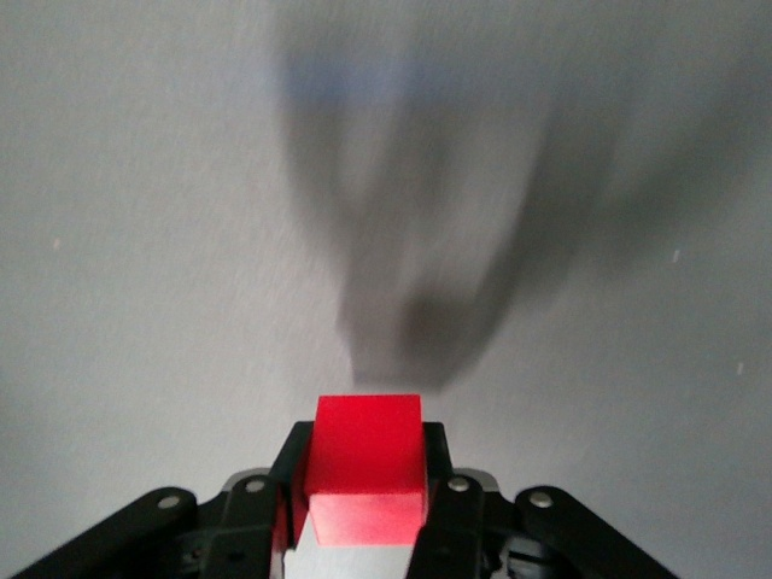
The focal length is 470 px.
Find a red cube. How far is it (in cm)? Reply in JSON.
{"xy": [366, 475], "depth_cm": 13.0}
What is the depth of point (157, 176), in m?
0.143
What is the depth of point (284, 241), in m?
0.152
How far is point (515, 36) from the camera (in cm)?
11.3
